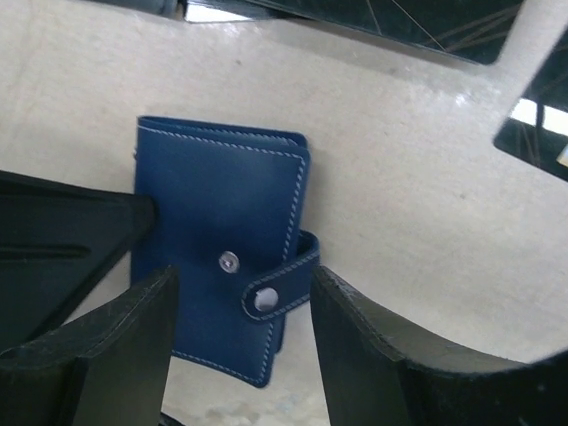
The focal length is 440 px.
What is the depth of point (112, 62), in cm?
19.3
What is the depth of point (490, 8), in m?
0.133
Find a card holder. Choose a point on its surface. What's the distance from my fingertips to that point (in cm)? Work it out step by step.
Where the fingertips would meet: pixel (242, 279), depth ~ 14.8 cm
Card holder: pixel (220, 176), depth ~ 16.8 cm
Ahead = object depth - fingertip depth = 16.8 - 14.8 = 2.0 cm
Right of the fingertips ~ -0.9 cm
Down from the fingertips ~ -3.6 cm
Straight-line distance = sqrt(ahead**2 + right**2 + down**2) = sqrt(2.0**2 + (-0.9)**2 + (-3.6)**2) = 4.2 cm
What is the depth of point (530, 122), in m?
0.158
